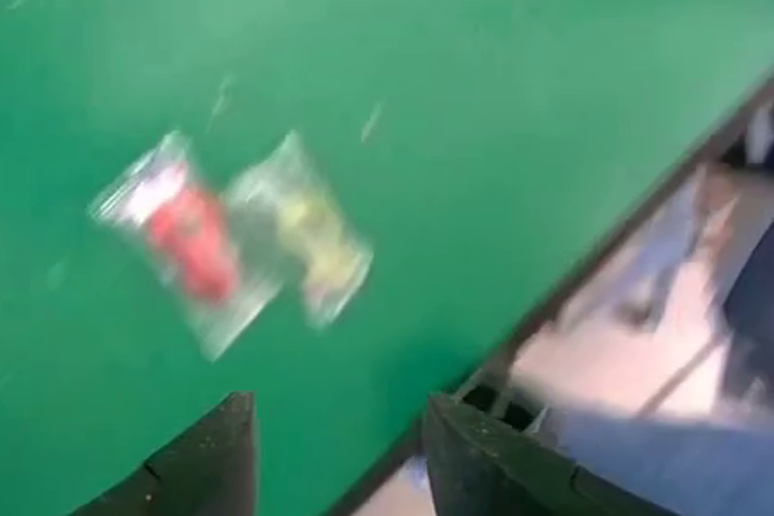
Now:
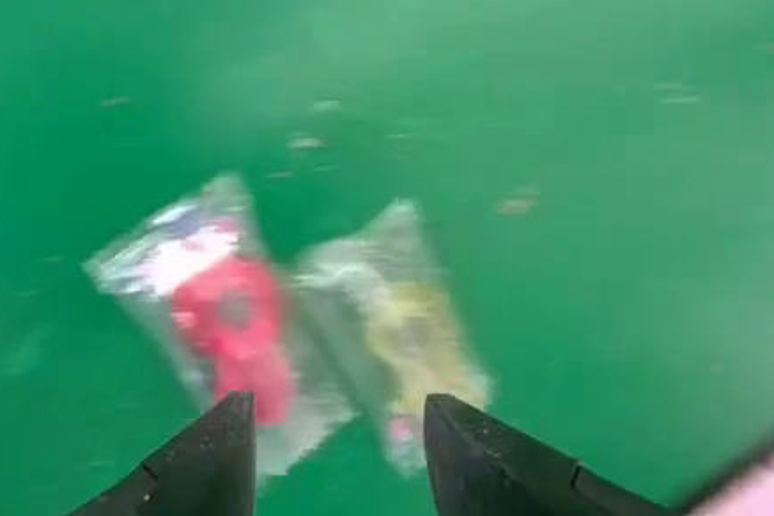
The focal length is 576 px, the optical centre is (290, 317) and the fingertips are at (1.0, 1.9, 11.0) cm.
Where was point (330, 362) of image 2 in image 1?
[256, 256]
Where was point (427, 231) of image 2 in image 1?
[307, 157]
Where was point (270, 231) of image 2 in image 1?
[206, 170]
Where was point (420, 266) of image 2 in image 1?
[306, 182]
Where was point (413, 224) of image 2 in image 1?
[297, 154]
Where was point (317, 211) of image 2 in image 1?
[225, 152]
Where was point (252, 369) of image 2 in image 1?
[208, 267]
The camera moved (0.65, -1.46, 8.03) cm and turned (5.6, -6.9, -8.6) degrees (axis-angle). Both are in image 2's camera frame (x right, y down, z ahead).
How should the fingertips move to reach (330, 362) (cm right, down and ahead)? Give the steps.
In image 1: (256, 256)
Lens distortion: small
With the camera's turn undone = (256, 256) rotated by (-5.6, 6.9, 8.6) degrees = (330, 313)
Shift in y = 313 - 362 = -49 px
Pixels from centre = 313 - 317 = -4 px
Depth = (focal length * move down - pixels from centre * move ahead) / shift = (576 * (-1.46) - (-4) * 8.03) / (-49) = (-840.96 - (-32.12)) / (-49) = -808.84 / (-49) = 16.5 cm
Right of the camera = (x - centre x) * depth / focal length = (330 - 290) * 16.5 / 576 = 1.1 cm
Down from the camera = (y - centre y) * depth / focal length = (362 - 317) * 16.5 / 576 = 1.3 cm
From the fingertips = (right, down, depth) - fingertips = (1.1, 1.3, 16.5) - (1.0, 1.9, 11.0) = (0.1, -0.6, 5.5) cm
Between the fingers? no
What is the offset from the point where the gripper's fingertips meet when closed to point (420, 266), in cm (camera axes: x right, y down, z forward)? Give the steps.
In image 1: (306, 182)
Lens distortion: small
With the camera's turn undone = (306, 182) rotated by (-5.6, 6.9, 8.6) degrees = (391, 248)
Shift in x = 391 - 420 = -29 px
Pixels from centre = 391 - 290 = 101 px
Depth = (focal length * move right - pixels from centre * move ahead) / shift = (576 * 0.65 - 101 * 8.03) / (-29) = (374.4 - 811.03) / (-29) = -436.63 / (-29) = 15.1 cm
Right of the camera = (x - centre x) * depth / focal length = (420 - 290) * 15.1 / 576 = 3.4 cm
Down from the camera = (y - centre y) * depth / focal length = (266 - 317) * 15.1 / 576 = -1.3 cm
From the fingertips = (right, down, depth) - fingertips = (3.4, -1.3, 15.1) - (1.0, 1.9, 11.0) = (2.4, -3.2, 4.1) cm
Between the fingers? no
